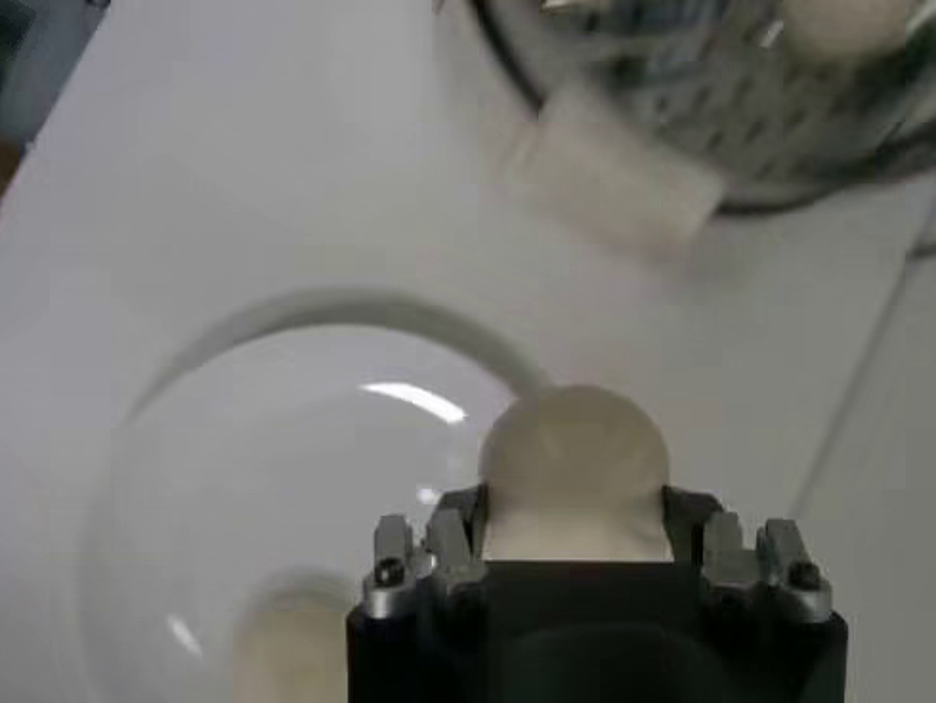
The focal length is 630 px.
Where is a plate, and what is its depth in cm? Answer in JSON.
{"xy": [319, 430], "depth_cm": 42.8}
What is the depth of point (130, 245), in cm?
39.6
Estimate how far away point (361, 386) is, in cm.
43.1
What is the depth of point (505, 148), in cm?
45.2
